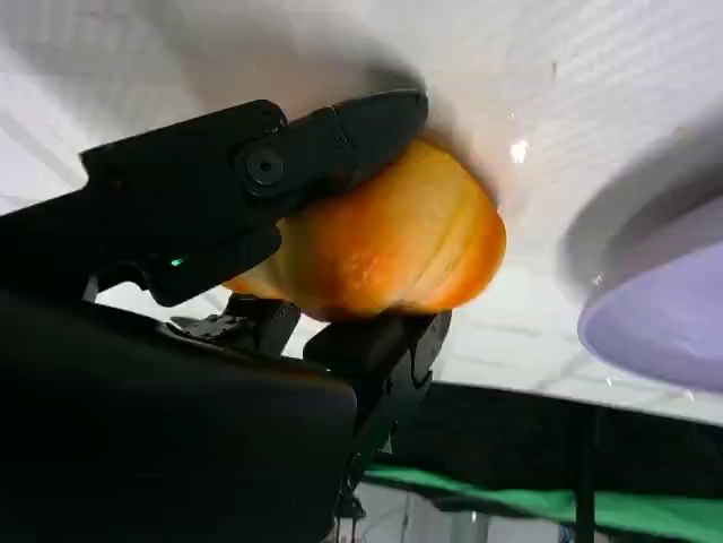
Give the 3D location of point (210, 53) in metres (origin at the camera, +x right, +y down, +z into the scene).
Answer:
(-0.040, -0.058, 0.115)

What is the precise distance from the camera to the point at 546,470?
687mm

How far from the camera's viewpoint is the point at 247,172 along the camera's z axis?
2.95 inches

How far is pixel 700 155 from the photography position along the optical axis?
0.360ft

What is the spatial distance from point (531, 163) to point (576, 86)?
0.029 meters

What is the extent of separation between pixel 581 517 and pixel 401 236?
0.744 metres

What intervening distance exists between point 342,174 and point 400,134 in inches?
0.71

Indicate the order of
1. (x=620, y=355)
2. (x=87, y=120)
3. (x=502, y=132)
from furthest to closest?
(x=620, y=355), (x=87, y=120), (x=502, y=132)

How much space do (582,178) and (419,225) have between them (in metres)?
0.059

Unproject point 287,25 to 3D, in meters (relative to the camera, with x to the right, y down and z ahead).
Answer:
(-0.017, -0.058, 0.102)

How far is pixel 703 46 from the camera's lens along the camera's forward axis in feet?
0.280

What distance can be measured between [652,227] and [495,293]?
0.086m

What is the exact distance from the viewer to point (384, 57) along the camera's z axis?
0.104m

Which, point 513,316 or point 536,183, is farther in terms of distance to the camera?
point 513,316

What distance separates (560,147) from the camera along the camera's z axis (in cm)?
11.8

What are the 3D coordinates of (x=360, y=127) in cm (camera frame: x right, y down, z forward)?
(0.0, -3.0, 8.8)

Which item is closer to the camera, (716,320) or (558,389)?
(716,320)

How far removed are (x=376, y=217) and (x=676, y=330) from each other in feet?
0.553

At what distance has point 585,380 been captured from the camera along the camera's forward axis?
0.340 metres

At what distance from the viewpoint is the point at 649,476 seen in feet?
2.157

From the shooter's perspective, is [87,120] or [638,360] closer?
[87,120]

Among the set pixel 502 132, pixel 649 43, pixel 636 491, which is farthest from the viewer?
pixel 636 491

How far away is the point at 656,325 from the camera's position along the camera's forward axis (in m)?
0.190
